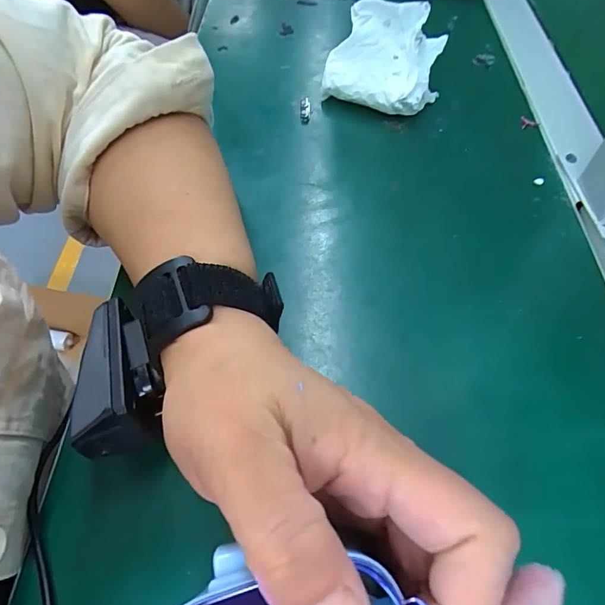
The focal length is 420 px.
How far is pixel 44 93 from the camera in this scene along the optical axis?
206mm

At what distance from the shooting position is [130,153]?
0.691 feet

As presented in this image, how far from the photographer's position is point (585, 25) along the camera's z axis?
97.2 cm

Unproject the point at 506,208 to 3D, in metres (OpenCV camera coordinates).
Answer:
(0.142, -0.065, 0.286)

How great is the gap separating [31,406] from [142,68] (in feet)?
0.56

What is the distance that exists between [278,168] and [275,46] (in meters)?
0.19

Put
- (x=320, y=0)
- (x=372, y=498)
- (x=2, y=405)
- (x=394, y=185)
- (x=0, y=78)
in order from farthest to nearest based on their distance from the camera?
(x=320, y=0) > (x=394, y=185) > (x=0, y=78) > (x=2, y=405) > (x=372, y=498)

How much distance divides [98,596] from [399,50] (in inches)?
15.37

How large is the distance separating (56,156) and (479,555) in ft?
0.85

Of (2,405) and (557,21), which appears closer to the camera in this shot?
(2,405)

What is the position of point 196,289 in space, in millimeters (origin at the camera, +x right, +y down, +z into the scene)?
(-41, -5, 163)

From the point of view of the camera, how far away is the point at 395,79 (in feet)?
1.06

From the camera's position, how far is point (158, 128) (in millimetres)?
217

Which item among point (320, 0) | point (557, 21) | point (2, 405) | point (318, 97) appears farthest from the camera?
point (557, 21)

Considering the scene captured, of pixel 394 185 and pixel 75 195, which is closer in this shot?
pixel 75 195

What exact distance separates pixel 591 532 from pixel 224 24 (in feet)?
1.65

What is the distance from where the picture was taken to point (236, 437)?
11.0 cm

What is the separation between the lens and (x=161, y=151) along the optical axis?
8.33 inches

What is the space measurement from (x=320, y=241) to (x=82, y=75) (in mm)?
164

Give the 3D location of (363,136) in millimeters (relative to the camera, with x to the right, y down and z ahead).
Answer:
(49, -132, 326)

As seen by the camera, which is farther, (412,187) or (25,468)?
(412,187)

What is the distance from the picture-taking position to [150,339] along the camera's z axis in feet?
0.53

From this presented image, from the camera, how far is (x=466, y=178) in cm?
30.2
